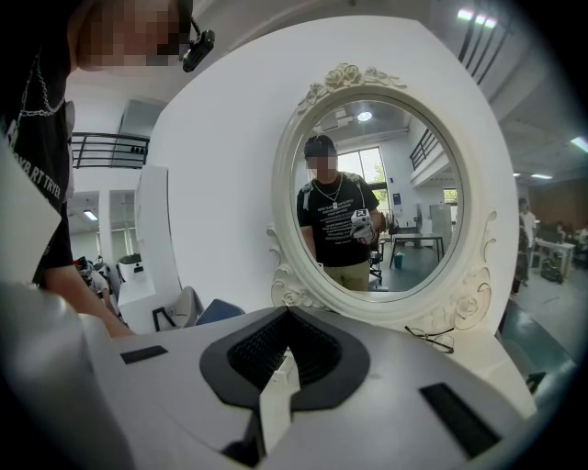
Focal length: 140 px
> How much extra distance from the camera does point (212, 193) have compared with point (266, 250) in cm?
Approx. 12.6 centimetres
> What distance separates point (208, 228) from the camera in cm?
Approx. 66.6 centimetres
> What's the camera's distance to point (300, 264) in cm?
Approx. 38.1 centimetres
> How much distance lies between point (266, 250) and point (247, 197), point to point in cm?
Approx. 20.7 centimetres
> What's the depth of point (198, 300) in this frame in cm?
Approx. 91.0 centimetres
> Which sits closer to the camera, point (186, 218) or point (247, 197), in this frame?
Point (247, 197)
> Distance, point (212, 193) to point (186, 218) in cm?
Approx. 38.2 centimetres
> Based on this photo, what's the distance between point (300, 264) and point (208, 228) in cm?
Approx. 55.4 centimetres
